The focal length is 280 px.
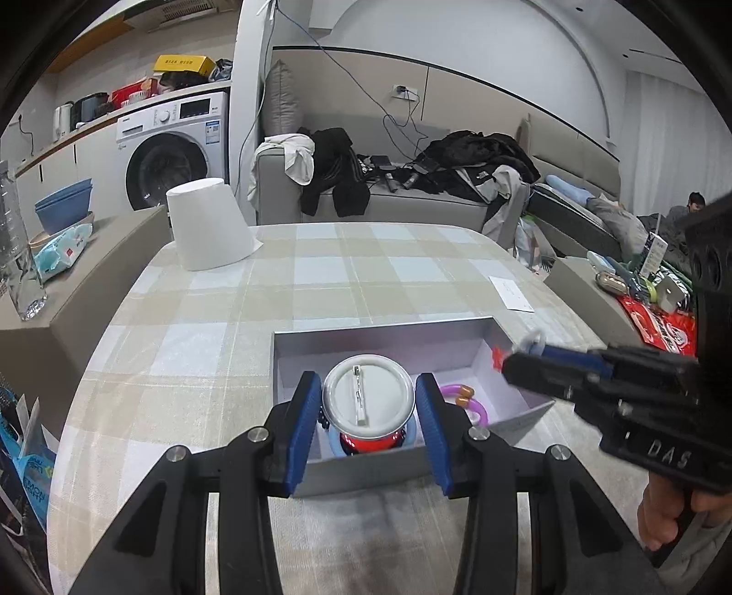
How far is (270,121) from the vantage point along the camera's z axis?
1075 mm

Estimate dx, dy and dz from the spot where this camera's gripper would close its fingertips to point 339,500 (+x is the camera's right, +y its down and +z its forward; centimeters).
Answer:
(-1.7, 8.8, 2.5)

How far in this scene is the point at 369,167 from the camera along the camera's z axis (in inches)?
49.36

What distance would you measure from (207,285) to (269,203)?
83.6 centimetres

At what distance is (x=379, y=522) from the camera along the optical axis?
145 millimetres

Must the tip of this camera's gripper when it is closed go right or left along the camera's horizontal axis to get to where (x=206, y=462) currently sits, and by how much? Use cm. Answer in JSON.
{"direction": "left", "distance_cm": 4.7}

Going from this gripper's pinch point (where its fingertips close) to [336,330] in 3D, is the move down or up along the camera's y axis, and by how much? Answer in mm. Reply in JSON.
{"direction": "up", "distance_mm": 22}

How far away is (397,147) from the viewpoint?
1463 millimetres

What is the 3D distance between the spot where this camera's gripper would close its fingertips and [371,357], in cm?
1.4

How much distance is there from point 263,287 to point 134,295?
0.199 meters

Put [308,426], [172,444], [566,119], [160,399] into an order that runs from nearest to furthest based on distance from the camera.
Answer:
[308,426], [172,444], [160,399], [566,119]

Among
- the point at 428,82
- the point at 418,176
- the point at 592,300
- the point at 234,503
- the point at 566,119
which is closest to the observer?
the point at 234,503

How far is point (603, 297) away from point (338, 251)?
0.442 m

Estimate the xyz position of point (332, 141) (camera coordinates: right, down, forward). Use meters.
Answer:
(-0.161, -0.809, 1.153)

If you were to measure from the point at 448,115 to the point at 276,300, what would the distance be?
191.4 cm

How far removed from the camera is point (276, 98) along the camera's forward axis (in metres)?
0.993

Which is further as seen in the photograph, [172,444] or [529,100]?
[529,100]

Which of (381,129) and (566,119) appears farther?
(566,119)

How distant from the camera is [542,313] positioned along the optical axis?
36.0cm

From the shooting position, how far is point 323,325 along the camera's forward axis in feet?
0.965

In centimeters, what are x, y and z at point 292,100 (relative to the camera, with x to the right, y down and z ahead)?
(-35.8, -102.6, 104.0)

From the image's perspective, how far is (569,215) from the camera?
1.452 m

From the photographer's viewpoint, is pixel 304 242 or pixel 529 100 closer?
pixel 304 242

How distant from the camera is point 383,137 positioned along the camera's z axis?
4.732 ft

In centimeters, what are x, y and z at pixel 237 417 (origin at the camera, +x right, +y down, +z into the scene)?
(-10.2, 8.2, 19.5)

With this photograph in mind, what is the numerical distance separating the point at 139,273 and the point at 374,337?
44.4cm
